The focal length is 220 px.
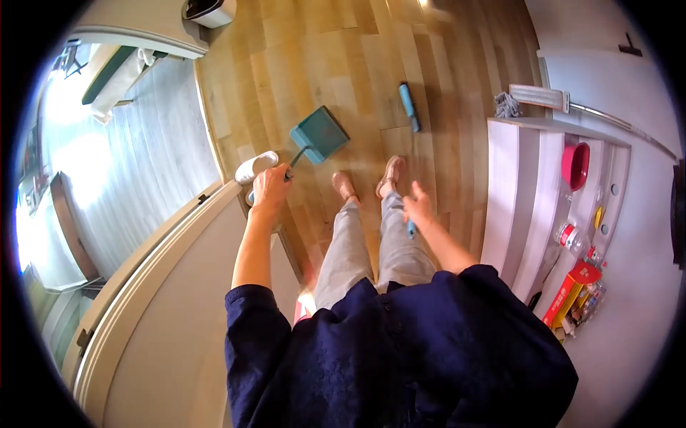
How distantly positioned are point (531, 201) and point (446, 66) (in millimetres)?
994

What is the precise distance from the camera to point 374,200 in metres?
1.302

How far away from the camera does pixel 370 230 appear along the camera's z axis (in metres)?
1.412

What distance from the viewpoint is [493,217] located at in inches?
52.10

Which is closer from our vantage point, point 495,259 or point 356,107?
point 356,107

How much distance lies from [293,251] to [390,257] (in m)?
0.849

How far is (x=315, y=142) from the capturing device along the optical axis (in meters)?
1.019

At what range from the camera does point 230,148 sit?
104.6cm

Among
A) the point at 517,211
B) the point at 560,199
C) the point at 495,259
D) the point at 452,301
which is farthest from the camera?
the point at 495,259

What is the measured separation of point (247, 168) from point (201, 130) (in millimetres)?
402

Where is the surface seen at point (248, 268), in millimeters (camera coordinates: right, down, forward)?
(-177, 93, 328)

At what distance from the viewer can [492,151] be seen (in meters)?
1.152

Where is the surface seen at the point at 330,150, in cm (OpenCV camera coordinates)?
(-11.7, -30.8, 106.2)

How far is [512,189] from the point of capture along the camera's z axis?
1064 millimetres

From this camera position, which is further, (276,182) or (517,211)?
(517,211)

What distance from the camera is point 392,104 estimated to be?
3.406 feet

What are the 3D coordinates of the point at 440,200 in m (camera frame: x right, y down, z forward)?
(0.537, -0.073, 1.294)

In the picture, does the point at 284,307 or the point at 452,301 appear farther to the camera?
the point at 284,307

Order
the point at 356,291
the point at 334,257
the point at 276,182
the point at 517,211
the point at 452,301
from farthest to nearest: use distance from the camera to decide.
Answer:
1. the point at 517,211
2. the point at 334,257
3. the point at 356,291
4. the point at 276,182
5. the point at 452,301

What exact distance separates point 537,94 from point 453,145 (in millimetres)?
731

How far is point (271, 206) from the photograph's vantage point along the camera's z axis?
1.311ft

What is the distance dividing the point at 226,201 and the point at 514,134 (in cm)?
150.7

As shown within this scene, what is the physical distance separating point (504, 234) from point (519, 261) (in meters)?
0.313
